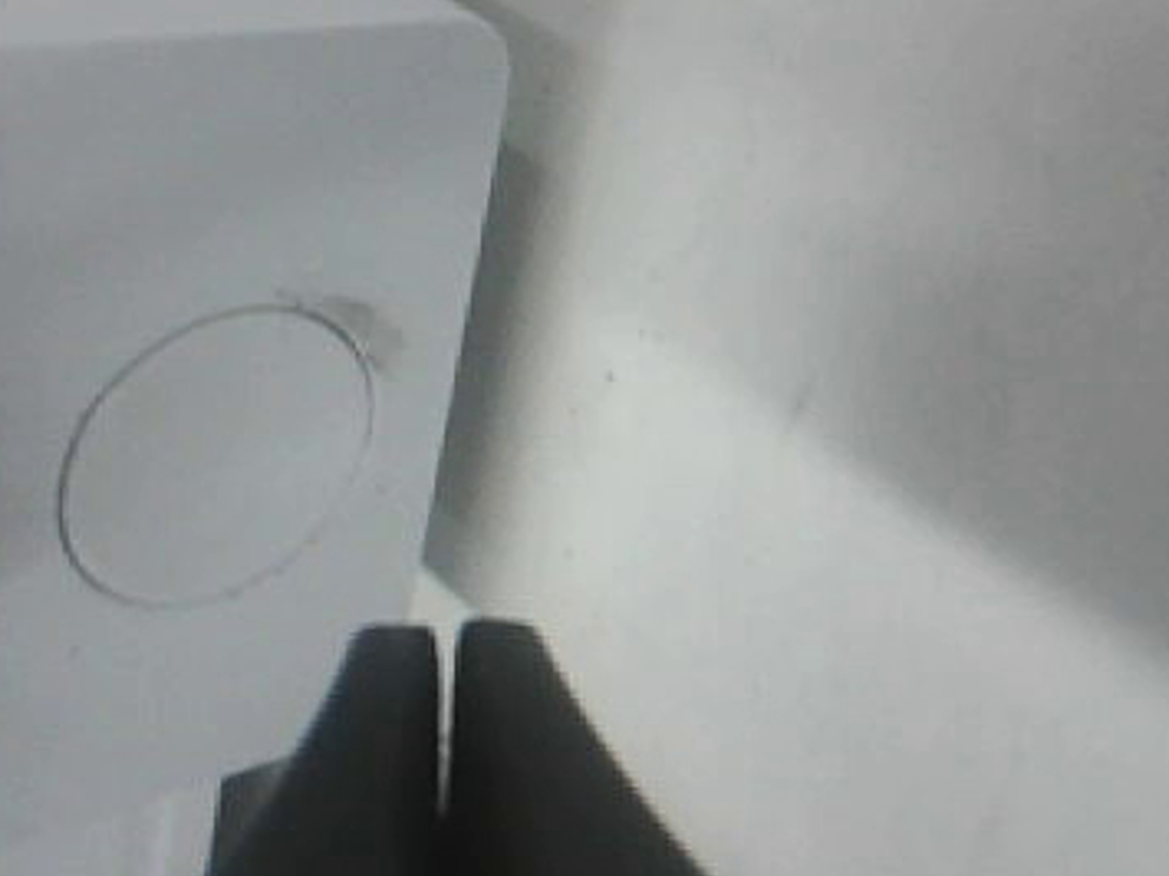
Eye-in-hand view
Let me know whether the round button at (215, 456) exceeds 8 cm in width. Nope
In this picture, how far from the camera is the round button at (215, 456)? Roughly 0.163 m
